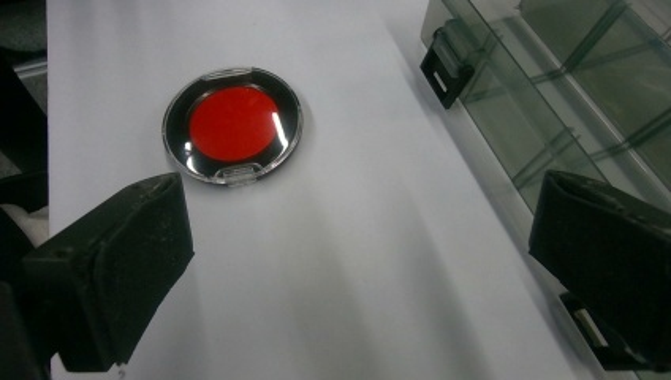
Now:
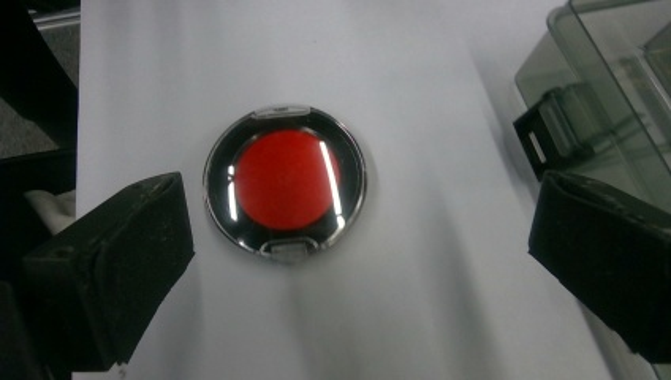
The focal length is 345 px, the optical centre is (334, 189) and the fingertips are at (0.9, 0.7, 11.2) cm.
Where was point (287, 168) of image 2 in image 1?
[235, 114]
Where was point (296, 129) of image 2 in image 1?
[241, 85]
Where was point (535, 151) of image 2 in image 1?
[439, 85]
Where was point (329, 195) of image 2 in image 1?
[273, 130]
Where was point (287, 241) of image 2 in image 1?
[237, 167]
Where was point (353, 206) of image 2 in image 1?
[293, 134]
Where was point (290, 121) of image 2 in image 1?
[235, 79]
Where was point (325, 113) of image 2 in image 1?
[265, 70]
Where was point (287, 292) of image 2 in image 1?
[243, 215]
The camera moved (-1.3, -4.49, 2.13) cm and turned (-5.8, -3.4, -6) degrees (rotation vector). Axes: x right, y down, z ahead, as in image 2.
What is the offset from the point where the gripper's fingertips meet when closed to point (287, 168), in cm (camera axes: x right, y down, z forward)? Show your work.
Same point in image 1: (235, 114)
Lens distortion: small
Without the rotation = (235, 114) rotated by (5.8, 3.4, 6) degrees = (265, 69)
Parallax in y = 69 − 168 = -99 px
Pixels from centre = 69 − 189 = -120 px
Depth = (focal length × move down − pixels from centre × move ahead) / parallax = (345 × (-4.49) − (-120) × 2.13) / (-99) = (-1549.05 − (-255.6)) / (-99) = -1293.45 / (-99) = 13.1 cm
Right of the camera = (x − centre x) × depth / focal length = (287 − 334) × 13.1 / 345 = -1.8 cm
Down from the camera = (y − centre y) × depth / focal length = (168 − 189) × 13.1 / 345 = -0.8 cm
From the fingertips = (right, down, depth) − fingertips = (-1.8, -0.8, 13.1) − (0.9, 0.7, 11.2) = (-2.7, -1.5, 1.9) cm
Would the fingertips close on that exact spot? no
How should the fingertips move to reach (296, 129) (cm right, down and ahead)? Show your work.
Same point in image 1: (241, 85)
Lens distortion: small
Without the rotation = (241, 85) rotated by (5.8, 3.4, 6) degrees = (273, 39)
Parallax in y = 39 − 129 = -90 px
Pixels from centre = 39 − 189 = -150 px
Depth = (focal length × move down − pixels from centre × move ahead) / parallax = (345 × (-4.49) − (-150) × 2.13) / (-90) = (-1549.05 − (-319.5)) / (-90) = -1229.55 / (-90) = 13.7 cm
Right of the camera = (x − centre x) × depth / focal length = (296 − 334) × 13.7 / 345 = -1.5 cm
Down from the camera = (y − centre y) × depth / focal length = (129 − 189) × 13.7 / 345 = -2.4 cm
From the fingertips = (right, down, depth) − fingertips = (-1.5, -2.4, 13.7) − (0.9, 0.7, 11.2) = (-2.4, -3.1, 2.5) cm
Would the fingertips close on that exact spot? no
